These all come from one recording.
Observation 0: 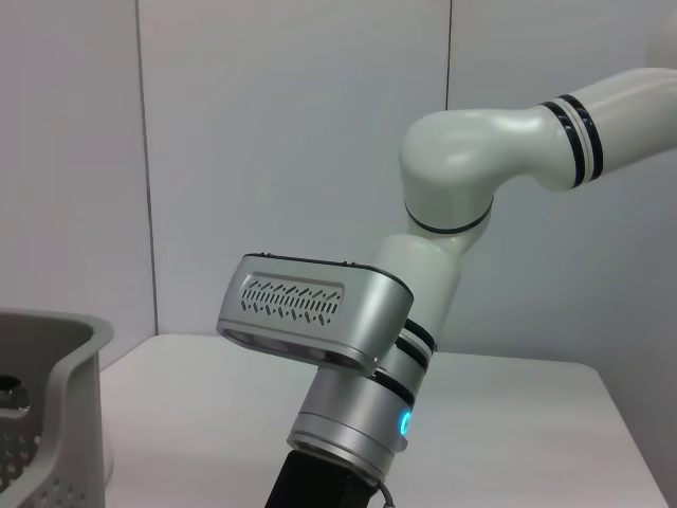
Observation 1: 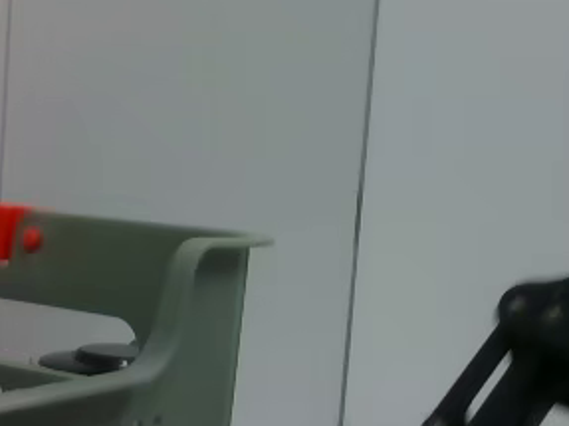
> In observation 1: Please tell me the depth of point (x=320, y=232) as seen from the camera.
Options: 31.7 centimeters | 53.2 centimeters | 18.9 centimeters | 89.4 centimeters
89.4 centimeters
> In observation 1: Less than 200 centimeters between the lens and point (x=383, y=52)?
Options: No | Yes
Yes
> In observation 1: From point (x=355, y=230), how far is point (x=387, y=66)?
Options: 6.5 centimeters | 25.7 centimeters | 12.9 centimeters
12.9 centimeters
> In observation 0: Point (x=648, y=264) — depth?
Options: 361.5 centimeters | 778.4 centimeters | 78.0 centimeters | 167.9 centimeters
78.0 centimeters
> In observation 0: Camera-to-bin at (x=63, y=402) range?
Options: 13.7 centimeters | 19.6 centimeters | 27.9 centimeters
27.9 centimeters
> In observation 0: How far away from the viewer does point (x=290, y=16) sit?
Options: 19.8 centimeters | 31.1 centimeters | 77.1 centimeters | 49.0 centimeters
77.1 centimeters
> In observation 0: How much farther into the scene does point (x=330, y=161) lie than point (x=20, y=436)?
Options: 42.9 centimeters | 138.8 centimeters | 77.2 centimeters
42.9 centimeters
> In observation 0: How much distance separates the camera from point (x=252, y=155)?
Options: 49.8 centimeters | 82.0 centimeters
82.0 centimeters
